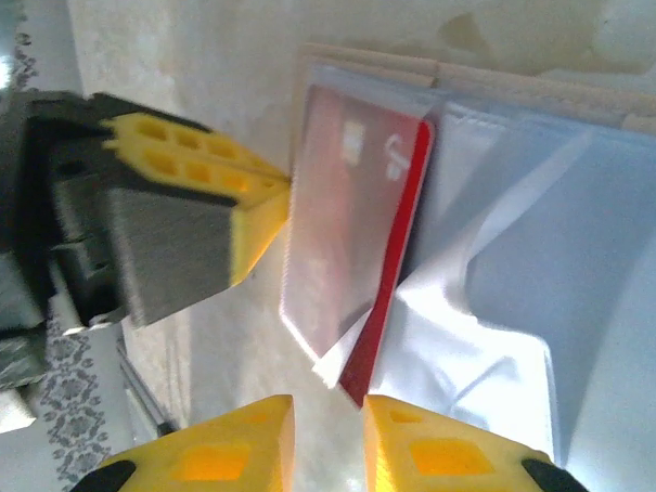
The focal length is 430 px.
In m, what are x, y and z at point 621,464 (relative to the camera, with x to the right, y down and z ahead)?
(0.058, 0.043, 0.082)

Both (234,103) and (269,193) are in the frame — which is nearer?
(269,193)

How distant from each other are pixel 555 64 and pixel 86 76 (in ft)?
1.61

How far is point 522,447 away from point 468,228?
0.05m

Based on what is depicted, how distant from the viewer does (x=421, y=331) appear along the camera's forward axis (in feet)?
0.38

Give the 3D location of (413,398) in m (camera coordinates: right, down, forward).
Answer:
(0.025, 0.044, 0.122)

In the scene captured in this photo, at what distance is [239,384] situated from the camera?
25.2 centimetres

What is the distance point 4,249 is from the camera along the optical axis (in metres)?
0.08

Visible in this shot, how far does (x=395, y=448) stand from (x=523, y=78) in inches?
3.06

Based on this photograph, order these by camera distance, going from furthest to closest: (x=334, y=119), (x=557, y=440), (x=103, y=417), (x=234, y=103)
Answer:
(x=103, y=417), (x=234, y=103), (x=334, y=119), (x=557, y=440)

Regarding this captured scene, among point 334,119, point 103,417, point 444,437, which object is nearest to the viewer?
point 444,437

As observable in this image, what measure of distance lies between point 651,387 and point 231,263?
112mm

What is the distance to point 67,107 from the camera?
12.4cm

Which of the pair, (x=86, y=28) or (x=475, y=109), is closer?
(x=475, y=109)

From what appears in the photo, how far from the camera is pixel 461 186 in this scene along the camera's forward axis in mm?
99

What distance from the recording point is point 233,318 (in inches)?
9.52

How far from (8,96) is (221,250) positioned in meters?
0.08

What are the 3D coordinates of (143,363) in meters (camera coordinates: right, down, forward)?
(-0.207, 0.132, 0.473)

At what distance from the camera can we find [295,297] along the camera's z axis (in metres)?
0.16

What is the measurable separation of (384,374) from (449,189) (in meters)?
0.06

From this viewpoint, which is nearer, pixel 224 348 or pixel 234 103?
pixel 234 103

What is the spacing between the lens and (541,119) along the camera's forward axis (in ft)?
0.28

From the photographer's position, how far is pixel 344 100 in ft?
0.40
